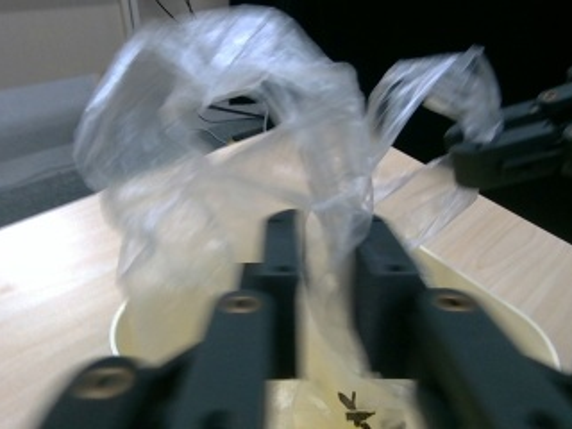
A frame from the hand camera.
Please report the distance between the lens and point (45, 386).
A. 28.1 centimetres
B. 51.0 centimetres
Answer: A
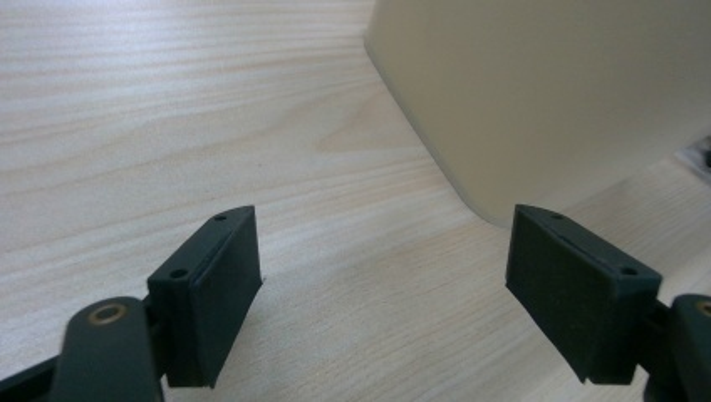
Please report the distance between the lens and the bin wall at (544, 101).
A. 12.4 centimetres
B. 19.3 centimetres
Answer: A
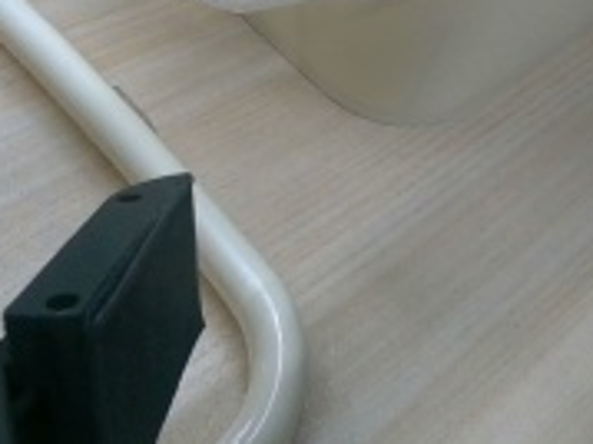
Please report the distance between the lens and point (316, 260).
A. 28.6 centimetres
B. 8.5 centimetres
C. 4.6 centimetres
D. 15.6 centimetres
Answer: D
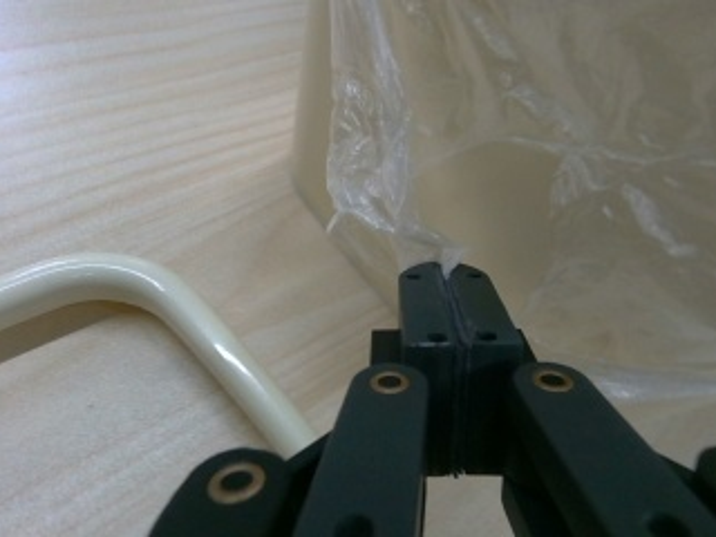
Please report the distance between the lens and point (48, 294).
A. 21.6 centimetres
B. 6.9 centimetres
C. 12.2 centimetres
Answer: C
